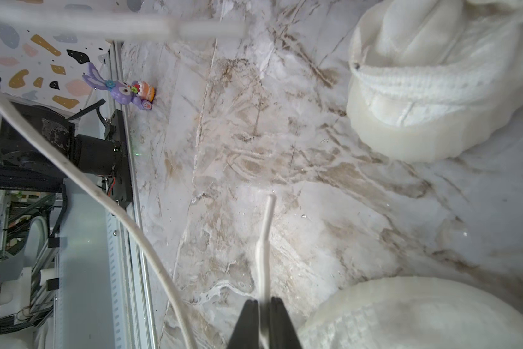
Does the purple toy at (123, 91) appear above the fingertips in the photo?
Yes.
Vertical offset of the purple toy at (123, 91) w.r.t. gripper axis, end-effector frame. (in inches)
2.6 up
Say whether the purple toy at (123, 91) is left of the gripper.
Yes.
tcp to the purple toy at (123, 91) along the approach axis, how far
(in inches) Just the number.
11.6
